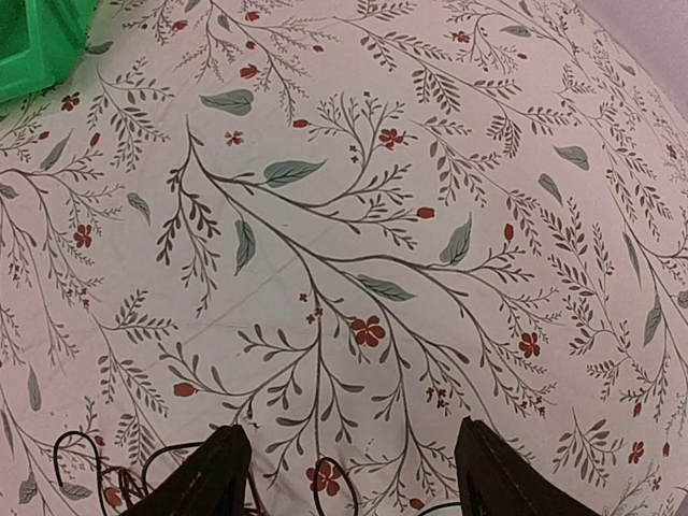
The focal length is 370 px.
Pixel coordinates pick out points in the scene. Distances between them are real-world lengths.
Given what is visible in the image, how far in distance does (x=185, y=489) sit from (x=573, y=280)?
215mm

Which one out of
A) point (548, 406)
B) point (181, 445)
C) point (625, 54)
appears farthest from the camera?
point (625, 54)

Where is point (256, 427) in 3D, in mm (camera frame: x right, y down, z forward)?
(-42, 81, 156)

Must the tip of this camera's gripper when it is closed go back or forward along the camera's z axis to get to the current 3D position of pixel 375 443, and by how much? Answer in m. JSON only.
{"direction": "forward", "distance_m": 0.066}

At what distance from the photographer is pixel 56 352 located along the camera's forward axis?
0.152 meters

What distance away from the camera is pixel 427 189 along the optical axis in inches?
7.58

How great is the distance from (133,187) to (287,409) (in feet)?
0.468

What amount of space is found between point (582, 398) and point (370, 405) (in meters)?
0.128

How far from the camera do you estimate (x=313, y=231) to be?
0.181 m

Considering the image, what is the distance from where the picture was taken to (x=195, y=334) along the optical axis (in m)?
0.164

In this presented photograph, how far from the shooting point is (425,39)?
0.221 m

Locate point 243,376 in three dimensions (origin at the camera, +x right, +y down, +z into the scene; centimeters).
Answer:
(-4.8, 5.7, 16.2)

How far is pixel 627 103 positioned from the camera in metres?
0.235

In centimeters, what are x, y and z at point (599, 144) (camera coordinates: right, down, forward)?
(18.7, -8.2, 21.8)

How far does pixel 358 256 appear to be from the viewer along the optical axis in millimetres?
180

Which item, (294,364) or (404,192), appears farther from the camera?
(404,192)

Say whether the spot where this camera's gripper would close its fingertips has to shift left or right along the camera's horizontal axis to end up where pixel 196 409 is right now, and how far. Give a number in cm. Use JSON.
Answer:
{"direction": "left", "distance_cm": 7.3}

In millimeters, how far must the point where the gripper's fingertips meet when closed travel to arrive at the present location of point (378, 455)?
80

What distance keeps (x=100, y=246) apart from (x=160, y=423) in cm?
9.8

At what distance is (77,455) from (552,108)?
0.370m

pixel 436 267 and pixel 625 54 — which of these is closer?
pixel 436 267

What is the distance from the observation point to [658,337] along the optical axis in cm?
18.7

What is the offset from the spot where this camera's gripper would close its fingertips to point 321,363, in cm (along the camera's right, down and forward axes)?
(-1.2, -0.2, 7.3)

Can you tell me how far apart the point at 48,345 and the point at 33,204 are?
3.45 inches

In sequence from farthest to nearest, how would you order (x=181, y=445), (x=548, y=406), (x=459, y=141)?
(x=459, y=141) > (x=548, y=406) > (x=181, y=445)

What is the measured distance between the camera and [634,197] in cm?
21.1

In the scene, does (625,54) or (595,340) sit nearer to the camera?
(595,340)
